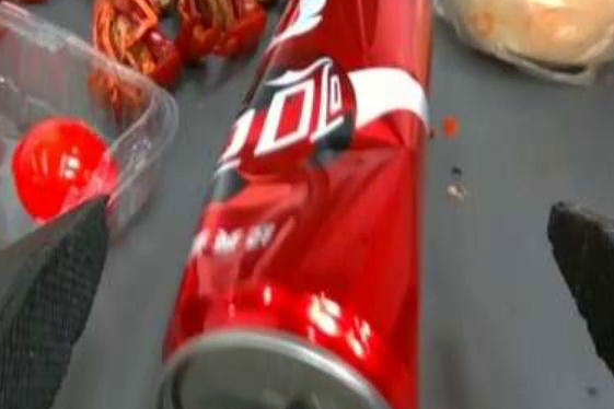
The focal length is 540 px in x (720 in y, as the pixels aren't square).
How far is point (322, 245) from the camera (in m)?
0.107
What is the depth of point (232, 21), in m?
0.248
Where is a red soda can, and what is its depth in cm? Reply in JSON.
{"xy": [289, 394], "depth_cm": 10.1}
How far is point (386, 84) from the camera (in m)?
0.142
